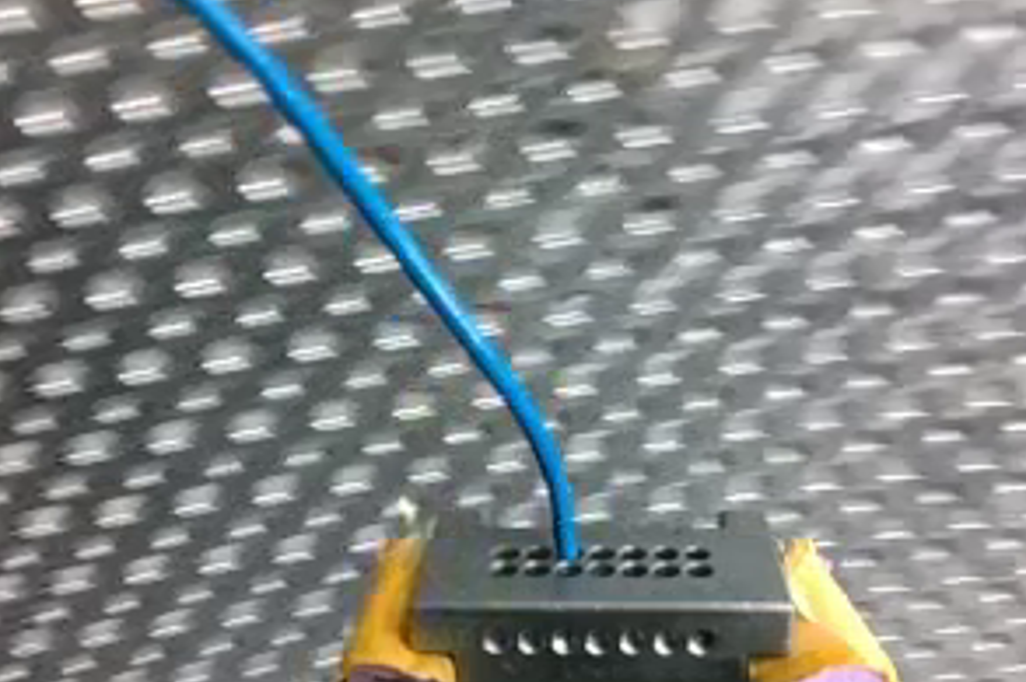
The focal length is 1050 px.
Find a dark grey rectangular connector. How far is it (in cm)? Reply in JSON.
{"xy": [660, 613], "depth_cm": 12.1}
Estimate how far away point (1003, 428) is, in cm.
27.0
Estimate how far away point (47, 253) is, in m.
0.230
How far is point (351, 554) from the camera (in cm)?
28.3
